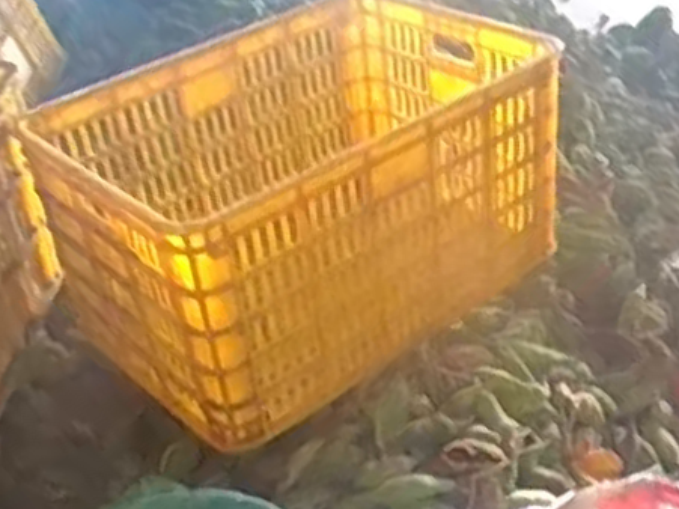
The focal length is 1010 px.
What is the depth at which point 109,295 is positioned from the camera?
1.351 m

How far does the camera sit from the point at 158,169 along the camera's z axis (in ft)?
5.012

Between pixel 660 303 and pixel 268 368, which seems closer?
pixel 268 368

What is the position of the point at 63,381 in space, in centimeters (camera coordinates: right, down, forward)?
(-39.4, 18.2, 145.5)

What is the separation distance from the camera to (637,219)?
6.127ft

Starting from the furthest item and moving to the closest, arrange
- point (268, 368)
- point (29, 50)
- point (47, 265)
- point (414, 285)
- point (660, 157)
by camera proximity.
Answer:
point (29, 50)
point (660, 157)
point (47, 265)
point (414, 285)
point (268, 368)

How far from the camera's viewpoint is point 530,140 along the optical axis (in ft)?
4.576

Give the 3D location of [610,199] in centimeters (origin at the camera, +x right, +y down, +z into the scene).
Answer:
(51.7, -10.5, 190.9)

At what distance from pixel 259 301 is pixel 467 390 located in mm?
287

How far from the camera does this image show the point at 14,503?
4.457 feet

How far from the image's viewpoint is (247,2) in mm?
2569

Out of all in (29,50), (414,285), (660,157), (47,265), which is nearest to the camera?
(414,285)

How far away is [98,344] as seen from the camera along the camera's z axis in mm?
1432

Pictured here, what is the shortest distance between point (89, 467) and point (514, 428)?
0.584 metres

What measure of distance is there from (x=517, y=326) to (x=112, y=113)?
25.69 inches

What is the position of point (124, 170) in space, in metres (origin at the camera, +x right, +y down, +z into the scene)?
(-0.318, -0.124, 1.510)

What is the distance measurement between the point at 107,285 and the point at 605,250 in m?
0.859

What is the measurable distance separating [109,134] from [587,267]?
2.659ft

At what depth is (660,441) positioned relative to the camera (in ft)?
4.565

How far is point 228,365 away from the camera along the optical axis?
1.165 meters

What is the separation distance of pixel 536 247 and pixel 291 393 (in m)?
0.470

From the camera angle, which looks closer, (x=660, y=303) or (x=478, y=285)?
(x=478, y=285)
